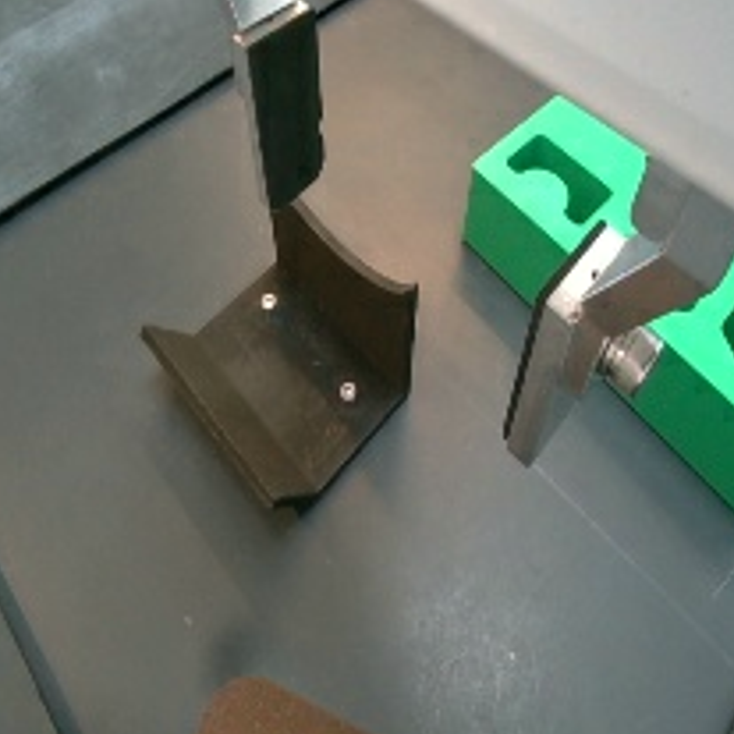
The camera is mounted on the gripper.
In camera coordinates, the point at [303, 703] has a depth of 125 mm.
In the depth comparison of the point at [331, 356] and the point at [97, 622], the closer one is the point at [97, 622].
The z-distance from the camera to the point at [547, 228] is 339 mm.
Seen from the camera, the point at [37, 242] lies at a depth of 407 mm.
